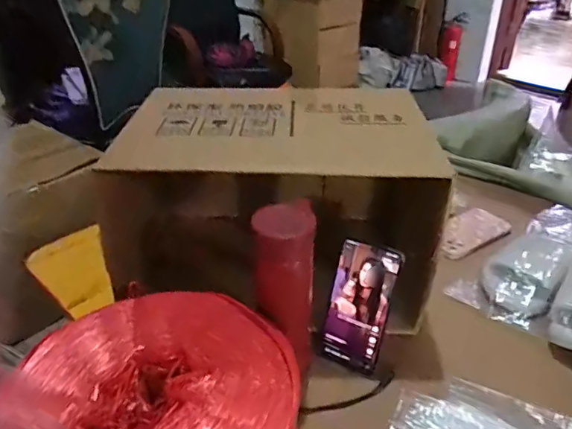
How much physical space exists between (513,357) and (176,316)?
0.469m

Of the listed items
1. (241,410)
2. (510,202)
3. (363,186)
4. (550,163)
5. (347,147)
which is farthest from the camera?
(550,163)

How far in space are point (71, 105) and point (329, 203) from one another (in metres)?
1.435

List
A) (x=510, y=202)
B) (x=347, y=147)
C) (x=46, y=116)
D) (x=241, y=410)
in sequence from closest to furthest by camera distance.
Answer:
(x=241, y=410) → (x=347, y=147) → (x=510, y=202) → (x=46, y=116)

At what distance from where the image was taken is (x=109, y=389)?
467mm

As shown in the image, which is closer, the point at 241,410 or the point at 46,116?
the point at 241,410

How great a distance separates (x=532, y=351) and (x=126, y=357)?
530mm

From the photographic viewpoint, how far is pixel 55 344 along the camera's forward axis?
50.7cm

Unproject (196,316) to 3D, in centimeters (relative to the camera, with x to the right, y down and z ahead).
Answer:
(-9.4, 10.7, 53.0)

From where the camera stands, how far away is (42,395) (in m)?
0.451

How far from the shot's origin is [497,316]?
2.354 feet

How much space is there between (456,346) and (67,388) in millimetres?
518

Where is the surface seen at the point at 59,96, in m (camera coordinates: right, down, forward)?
(-0.851, -0.443, 1.892)

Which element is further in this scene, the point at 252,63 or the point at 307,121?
the point at 252,63

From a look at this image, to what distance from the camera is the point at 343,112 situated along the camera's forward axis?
71.3cm

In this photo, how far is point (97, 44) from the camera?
1736 mm

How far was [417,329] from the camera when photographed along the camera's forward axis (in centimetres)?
68.8

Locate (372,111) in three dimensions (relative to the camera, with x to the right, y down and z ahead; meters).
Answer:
(0.125, -0.148, 0.724)

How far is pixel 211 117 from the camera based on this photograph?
69.8cm

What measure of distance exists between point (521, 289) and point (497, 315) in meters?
0.057

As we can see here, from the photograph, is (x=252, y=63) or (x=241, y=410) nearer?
(x=241, y=410)

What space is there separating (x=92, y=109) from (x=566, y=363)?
1722mm

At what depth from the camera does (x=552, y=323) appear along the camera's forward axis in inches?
27.32
